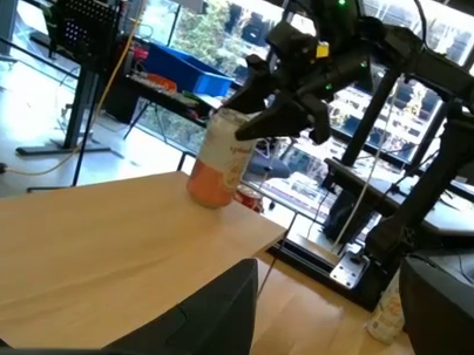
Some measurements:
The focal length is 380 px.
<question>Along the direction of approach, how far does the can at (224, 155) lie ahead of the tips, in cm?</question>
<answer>roughly 36.7 centimeters</answer>
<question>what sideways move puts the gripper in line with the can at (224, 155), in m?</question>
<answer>left: 0.095 meters</answer>
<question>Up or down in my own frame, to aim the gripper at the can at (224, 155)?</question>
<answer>down</answer>
